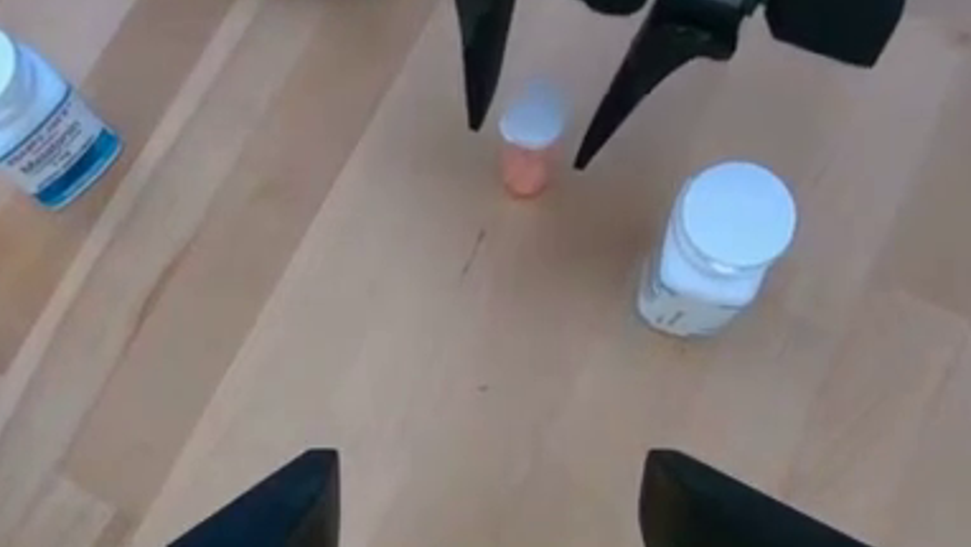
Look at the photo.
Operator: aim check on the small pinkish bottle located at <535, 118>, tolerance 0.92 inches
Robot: No.
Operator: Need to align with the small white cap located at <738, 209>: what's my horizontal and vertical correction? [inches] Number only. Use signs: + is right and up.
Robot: [4.0, 0.2]
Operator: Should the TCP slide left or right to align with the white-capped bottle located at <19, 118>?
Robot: left
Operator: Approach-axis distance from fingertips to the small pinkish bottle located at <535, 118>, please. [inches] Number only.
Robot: 9.5
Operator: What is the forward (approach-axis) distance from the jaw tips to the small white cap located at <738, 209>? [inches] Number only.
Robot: 7.5
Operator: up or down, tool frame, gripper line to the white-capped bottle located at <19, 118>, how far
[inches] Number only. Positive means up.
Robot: 1.3
